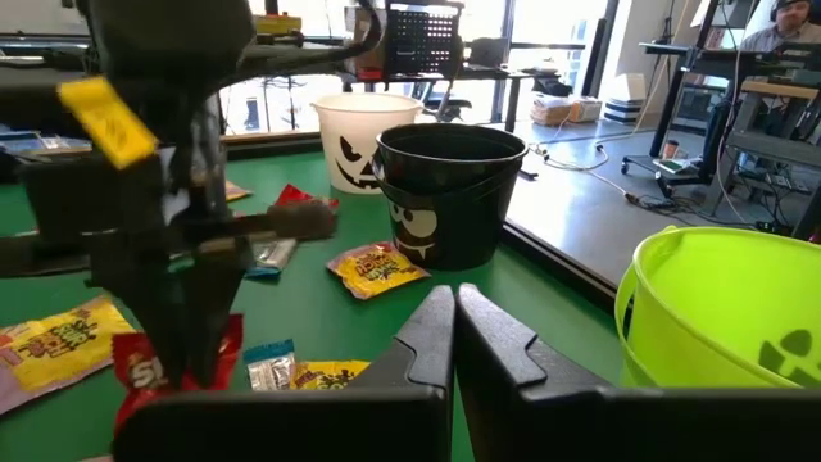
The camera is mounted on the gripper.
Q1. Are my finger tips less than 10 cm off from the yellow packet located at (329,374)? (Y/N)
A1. N

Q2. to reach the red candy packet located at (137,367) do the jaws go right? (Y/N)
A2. N

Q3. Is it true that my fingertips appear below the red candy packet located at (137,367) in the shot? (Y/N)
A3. N

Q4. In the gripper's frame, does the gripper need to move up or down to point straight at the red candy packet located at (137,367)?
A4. down

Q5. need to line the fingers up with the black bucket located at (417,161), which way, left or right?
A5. left

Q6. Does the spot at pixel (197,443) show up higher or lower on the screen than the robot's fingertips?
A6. lower

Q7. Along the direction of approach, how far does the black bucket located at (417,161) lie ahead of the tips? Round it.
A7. 26 cm

